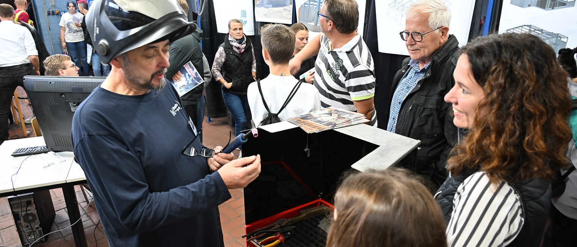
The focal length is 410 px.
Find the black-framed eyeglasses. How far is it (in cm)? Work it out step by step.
Location: (202, 151)
Opposite edges: (180, 153), (229, 143)
Size in pixels = sqrt((229 - 180)^2 + (153 - 143)^2) = 50 px
True size ≈ 14.8 cm
Depth = focal length * true size / size in pixels = 410 * 14.8 / 50 = 121.4 cm
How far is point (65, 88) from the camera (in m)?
1.907
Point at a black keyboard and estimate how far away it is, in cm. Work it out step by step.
Location: (30, 150)
Opposite edges: (12, 153), (49, 149)
Size in pixels = sqrt((49 - 12)^2 + (153 - 149)^2) = 37 px
True size ≈ 19.5 cm
Depth = focal length * true size / size in pixels = 410 * 19.5 / 37 = 216.1 cm
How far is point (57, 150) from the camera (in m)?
2.157
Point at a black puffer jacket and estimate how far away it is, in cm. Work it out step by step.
Location: (428, 111)
Opposite edges: (419, 172), (449, 35)
Size in pixels = sqrt((449 - 419)^2 + (172 - 35)^2) = 140 px
True size ≈ 53.2 cm
Depth = focal length * true size / size in pixels = 410 * 53.2 / 140 = 155.8 cm
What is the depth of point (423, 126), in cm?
155.8
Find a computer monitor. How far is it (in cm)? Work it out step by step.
Location: (58, 105)
Opposite edges: (49, 149), (63, 76)
Size in pixels = sqrt((63 - 49)^2 + (149 - 76)^2) = 74 px
True size ≈ 34.9 cm
Depth = focal length * true size / size in pixels = 410 * 34.9 / 74 = 193.4 cm
